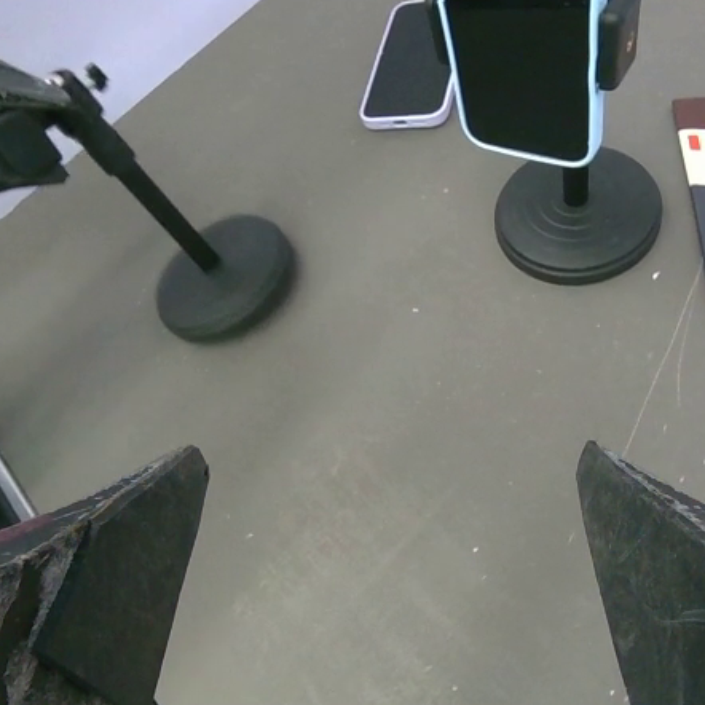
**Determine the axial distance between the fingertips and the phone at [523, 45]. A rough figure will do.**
Approximately 21 cm

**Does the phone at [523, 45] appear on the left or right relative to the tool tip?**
Right

